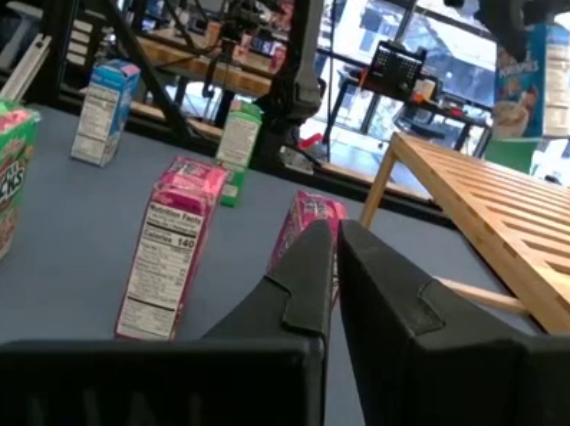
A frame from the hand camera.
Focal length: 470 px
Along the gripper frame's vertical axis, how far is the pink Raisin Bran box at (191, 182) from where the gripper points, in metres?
0.060 down
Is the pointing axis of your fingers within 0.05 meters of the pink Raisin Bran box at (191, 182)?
no
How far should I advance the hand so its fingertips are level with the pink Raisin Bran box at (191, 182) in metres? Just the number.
0.190
